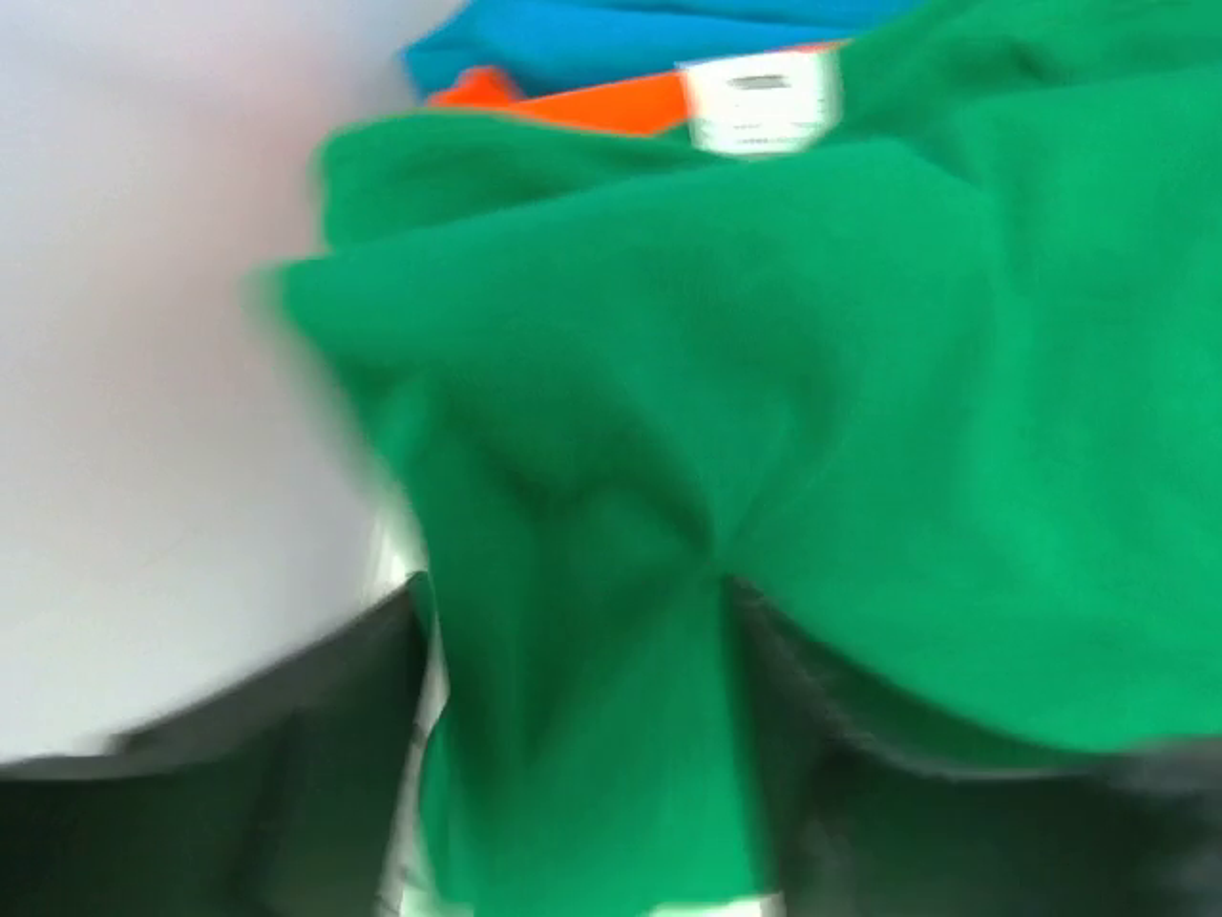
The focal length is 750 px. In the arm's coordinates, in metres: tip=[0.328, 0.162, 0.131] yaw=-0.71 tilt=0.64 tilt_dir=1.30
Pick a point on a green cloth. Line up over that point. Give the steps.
Green cloth: pixel (888, 373)
Where the gripper would land: (587, 581)
Gap right in the image ≈ 0.056 m
Gap up in the image ≈ 0.039 m
Image right, in the arm's axes = (cos(yaw), sin(yaw)) = (cos(-0.71), sin(-0.71)) = (0.758, -0.652)
Image up, in the arm's axes = (-sin(yaw), cos(yaw)) = (0.652, 0.758)
Move = gap right · image right + gap up · image up = 0.056 · (0.758, -0.652) + 0.039 · (0.652, 0.758) = (0.068, -0.007) m
New position = tip + move = (0.328, 0.162) + (0.068, -0.007) = (0.396, 0.155) m
Length of the move = √(0.068² + (-0.007)²) = 0.068 m
Lined up before the move (within 0.02 m)? 0.068 ≥ 0.02, so no
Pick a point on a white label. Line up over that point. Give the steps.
White label: pixel (757, 104)
Where the gripper would land: (587, 581)
Gap right in the image ≈ 0.018 m
Gap up in the image ≈ 0.103 m
Image right, in the arm's axes = (cos(yaw), sin(yaw)) = (cos(-0.71), sin(-0.71)) = (0.758, -0.652)
Image up, in the arm's axes = (-sin(yaw), cos(yaw)) = (0.652, 0.758)
Move = gap right · image right + gap up · image up = 0.018 · (0.758, -0.652) + 0.103 · (0.652, 0.758) = (0.081, 0.066) m
New position = tip + move = (0.328, 0.162) + (0.081, 0.066) = (0.409, 0.228) m
Length of the move = √(0.081² + 0.066²) = 0.104 m
Lined up before the move (within 0.02 m)? 0.104 ≥ 0.02, so no
